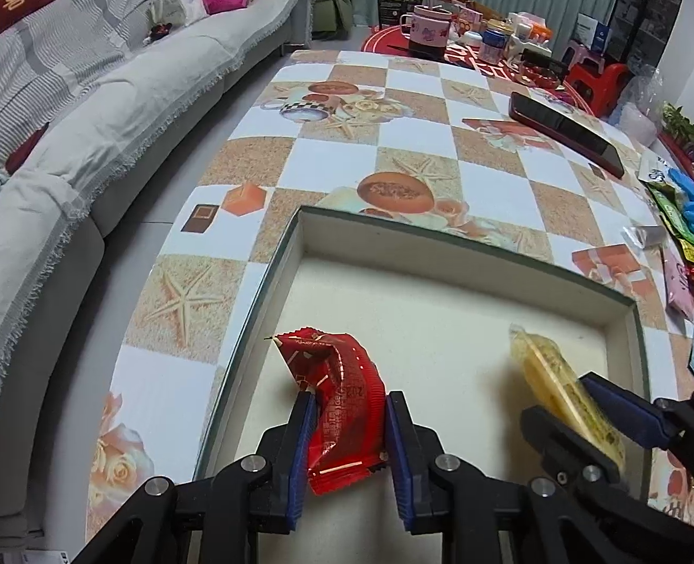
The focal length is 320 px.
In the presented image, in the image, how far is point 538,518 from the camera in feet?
0.16

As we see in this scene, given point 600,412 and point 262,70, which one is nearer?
point 600,412

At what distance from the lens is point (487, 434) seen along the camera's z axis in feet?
0.42

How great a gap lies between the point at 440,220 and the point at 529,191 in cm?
9.7

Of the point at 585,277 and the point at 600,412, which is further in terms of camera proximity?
the point at 585,277

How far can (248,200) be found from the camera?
204 millimetres

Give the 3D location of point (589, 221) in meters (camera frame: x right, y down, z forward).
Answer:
(0.204, -0.058, 0.214)

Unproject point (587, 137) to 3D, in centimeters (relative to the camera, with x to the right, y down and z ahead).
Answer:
(29.1, -18.9, 28.7)

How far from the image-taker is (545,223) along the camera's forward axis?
0.21 m

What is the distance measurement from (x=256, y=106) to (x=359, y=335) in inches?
9.93

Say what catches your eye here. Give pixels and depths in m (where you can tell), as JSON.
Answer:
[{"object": "grey sofa", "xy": [94, 120]}, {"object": "yellow packet", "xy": [562, 388], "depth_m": 0.103}, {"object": "shallow cream box", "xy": [441, 257], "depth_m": 0.160}, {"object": "checkered tablecloth", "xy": [409, 120], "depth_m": 0.267}, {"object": "crumpled red snack packet", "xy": [338, 393], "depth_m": 0.099}, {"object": "black phone", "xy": [567, 131], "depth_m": 0.286}]

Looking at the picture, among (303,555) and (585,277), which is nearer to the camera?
(303,555)

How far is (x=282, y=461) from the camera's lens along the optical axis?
0.07 m

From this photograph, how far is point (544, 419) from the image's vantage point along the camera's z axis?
100 mm

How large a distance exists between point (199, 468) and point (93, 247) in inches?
32.54

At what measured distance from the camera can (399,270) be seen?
173mm

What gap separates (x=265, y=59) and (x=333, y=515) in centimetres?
209.9

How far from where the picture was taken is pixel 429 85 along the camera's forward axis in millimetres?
316
